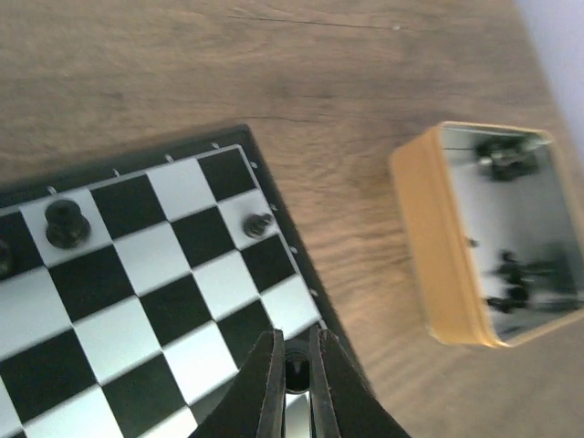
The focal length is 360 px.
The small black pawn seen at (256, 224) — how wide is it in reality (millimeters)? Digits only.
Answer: 19
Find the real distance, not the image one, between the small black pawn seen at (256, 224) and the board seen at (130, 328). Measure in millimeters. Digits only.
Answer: 91
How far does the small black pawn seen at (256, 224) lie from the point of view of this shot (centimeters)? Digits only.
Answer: 22.4
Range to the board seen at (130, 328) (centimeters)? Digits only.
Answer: 18.4
